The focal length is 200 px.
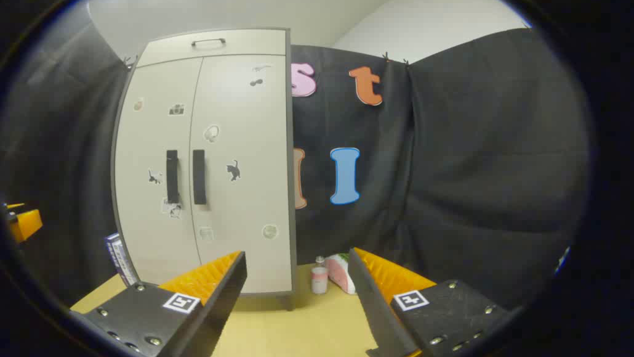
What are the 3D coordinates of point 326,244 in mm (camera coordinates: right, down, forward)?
(60, 420, 1057)

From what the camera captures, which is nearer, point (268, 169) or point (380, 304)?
point (380, 304)

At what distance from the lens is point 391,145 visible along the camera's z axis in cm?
105.4

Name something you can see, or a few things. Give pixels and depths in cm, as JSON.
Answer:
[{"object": "booth wall", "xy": [455, 160], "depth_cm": 78.6}]

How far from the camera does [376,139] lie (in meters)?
1.07

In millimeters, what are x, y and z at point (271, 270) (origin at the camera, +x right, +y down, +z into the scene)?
(-138, 340, 567)

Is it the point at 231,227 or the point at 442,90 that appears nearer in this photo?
the point at 231,227

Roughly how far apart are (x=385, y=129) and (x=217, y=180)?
36.61 inches

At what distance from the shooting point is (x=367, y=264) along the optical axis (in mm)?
132

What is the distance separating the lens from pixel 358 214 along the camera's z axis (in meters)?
1.08

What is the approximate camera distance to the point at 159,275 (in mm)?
436

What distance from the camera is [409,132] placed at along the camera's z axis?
105.7 centimetres

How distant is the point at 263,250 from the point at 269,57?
0.70 meters

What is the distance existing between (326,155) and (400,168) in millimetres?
454

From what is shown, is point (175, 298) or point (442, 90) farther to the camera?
point (442, 90)

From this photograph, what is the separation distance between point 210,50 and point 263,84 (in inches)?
9.94

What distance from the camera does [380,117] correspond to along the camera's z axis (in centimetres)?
106.7

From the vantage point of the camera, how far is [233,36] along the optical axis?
47.4cm
